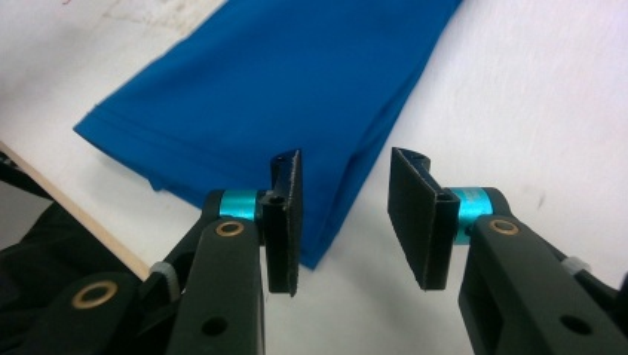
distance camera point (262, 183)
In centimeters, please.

15.2

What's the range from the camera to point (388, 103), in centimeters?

15.2

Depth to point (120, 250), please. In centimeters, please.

16.5

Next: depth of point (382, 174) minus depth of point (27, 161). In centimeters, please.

-9.0

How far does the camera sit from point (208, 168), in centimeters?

16.8

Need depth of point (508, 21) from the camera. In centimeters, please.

15.6

